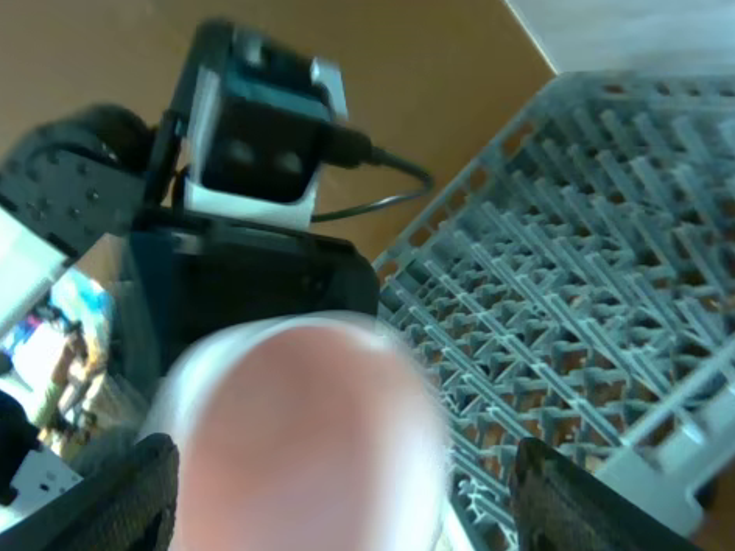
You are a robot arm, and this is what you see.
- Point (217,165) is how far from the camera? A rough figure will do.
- Maybe 19 cm.
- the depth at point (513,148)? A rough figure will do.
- Maybe 76 cm.
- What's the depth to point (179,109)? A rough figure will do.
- Close to 25 cm.
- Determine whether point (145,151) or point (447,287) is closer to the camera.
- Point (145,151) is closer to the camera.
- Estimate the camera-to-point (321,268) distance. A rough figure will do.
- 21 cm.
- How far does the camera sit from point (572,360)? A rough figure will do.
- About 52 cm.
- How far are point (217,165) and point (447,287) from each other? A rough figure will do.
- Around 56 cm, point to point.
